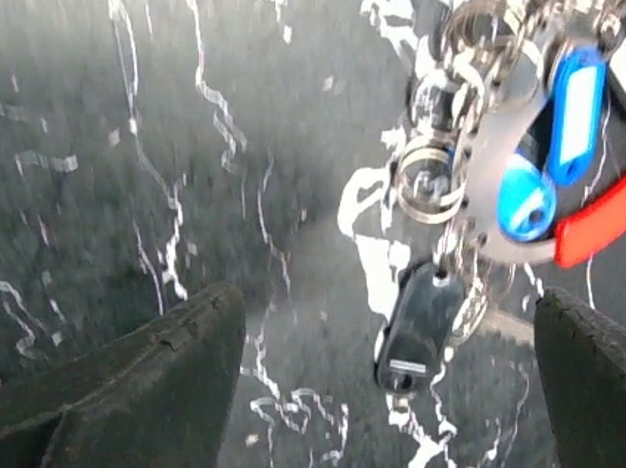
Give me the range from the camera to the black tag seen at column 432, row 290. (in mm) Just the number.
Answer:
215
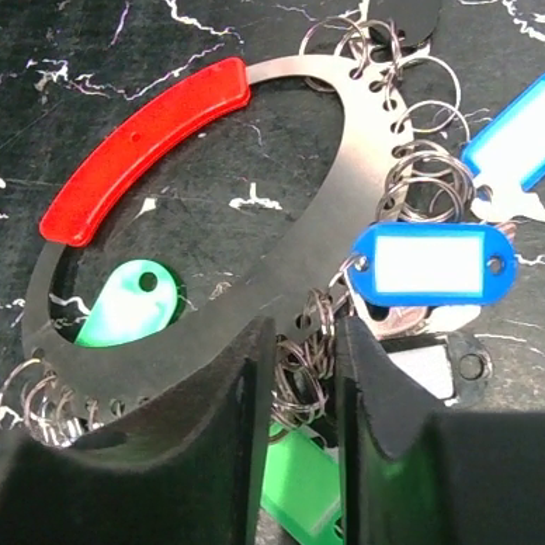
Give me the range from the camera to the blue tag seen at column 430, row 264. (in mm) Just the number.
Answer:
160
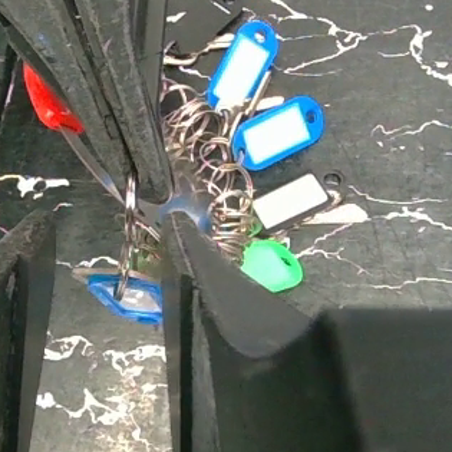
Give me the range from the camera to the blue tag seen at column 281, row 132. (in mm) Just the number.
Answer:
268
